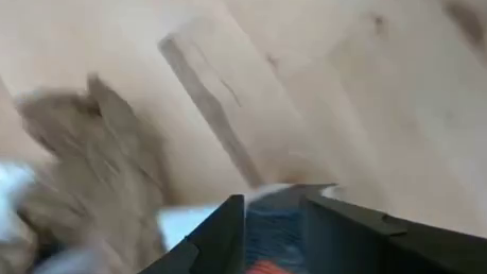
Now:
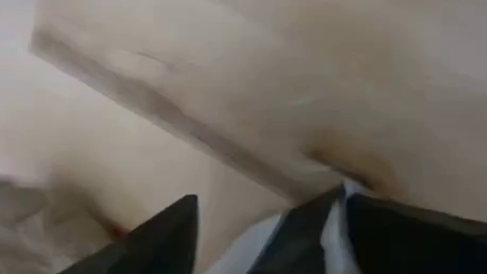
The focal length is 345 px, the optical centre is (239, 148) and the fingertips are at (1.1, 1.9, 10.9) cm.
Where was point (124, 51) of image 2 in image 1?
[215, 76]
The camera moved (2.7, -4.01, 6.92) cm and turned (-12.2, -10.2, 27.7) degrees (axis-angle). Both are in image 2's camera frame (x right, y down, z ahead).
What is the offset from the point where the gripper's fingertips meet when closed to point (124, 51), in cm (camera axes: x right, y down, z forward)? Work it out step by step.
Same point in image 1: (215, 76)
Lens distortion: small
With the camera's turn undone = (215, 76) rotated by (12.2, 10.2, -27.7) degrees = (224, 4)
Parallax in x = 224 - 124 = 100 px
Pixels from centre = 224 - 239 = -15 px
Depth = (focal length * move right - pixels from centre * move ahead) / parallax = (345 * 2.7 - (-15) * 6.92) / 100 = (931.5 - (-103.8)) / 100 = 1035.3 / 100 = 10.4 cm
Right of the camera = (x - centre x) * depth / focal length = (124 - 239) * 10.4 / 345 = -3.5 cm
Down from the camera = (y - centre y) * depth / focal length = (51 - 148) * 10.4 / 345 = -2.9 cm
From the fingertips = (right, down, depth) - fingertips = (-3.5, -2.9, 10.4) - (1.1, 1.9, 10.9) = (-4.6, -4.8, -0.5) cm
Between the fingers? no
